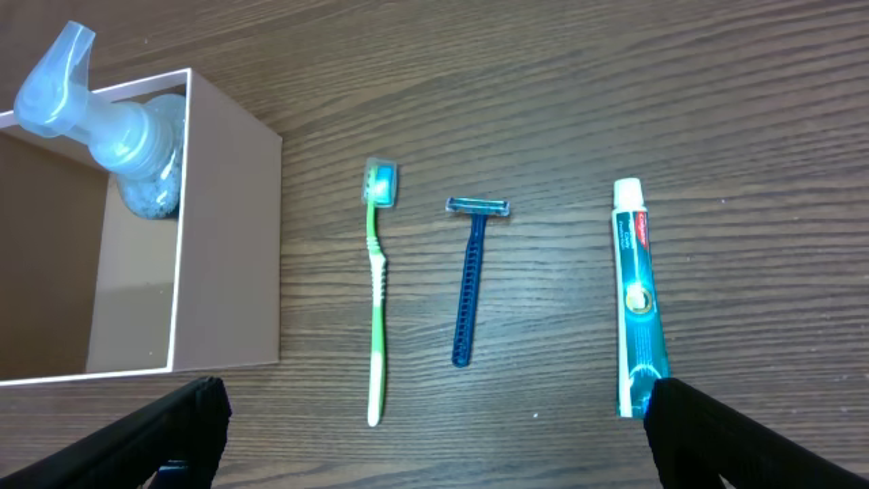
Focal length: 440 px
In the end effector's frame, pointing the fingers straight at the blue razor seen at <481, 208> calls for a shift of 3.3cm right and 3.3cm down.
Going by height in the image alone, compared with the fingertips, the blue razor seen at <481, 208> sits higher.
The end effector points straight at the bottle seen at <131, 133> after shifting 16.7cm left and 2.6cm up.
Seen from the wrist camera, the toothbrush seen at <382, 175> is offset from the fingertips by 3.8cm left.
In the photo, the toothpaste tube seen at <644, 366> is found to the right of the gripper.
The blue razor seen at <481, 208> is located 21.7cm from the end effector's fingertips.
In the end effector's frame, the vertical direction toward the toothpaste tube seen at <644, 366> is down.
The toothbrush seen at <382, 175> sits 32.9cm from the camera.
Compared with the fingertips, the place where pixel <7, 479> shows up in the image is lower.
